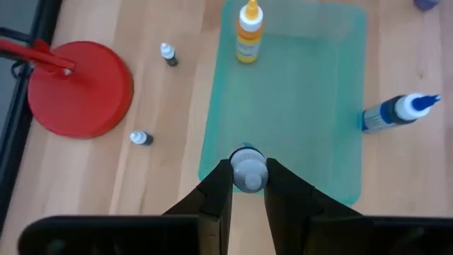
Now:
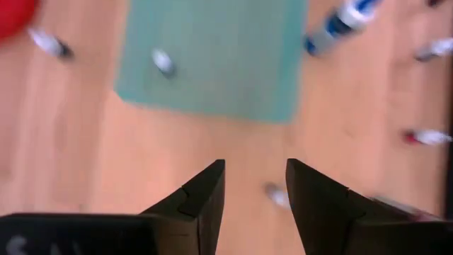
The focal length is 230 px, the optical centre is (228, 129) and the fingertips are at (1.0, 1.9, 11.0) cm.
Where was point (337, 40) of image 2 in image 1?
[390, 125]
